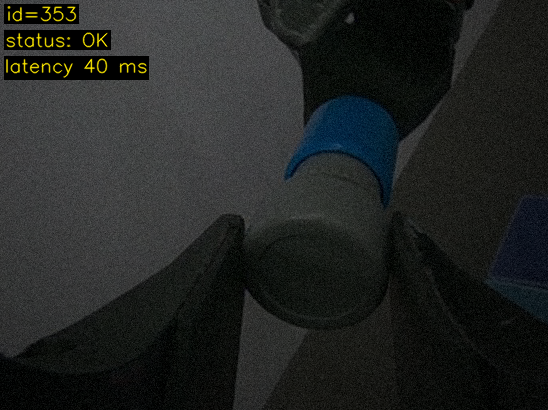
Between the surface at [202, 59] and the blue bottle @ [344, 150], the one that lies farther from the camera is the surface at [202, 59].
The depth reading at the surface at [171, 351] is 3 inches.
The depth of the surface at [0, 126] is 17 inches.
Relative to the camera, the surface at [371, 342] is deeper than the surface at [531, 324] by 19 inches.
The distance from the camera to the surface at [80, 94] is 18 inches.
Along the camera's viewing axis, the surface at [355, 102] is 7 inches out.
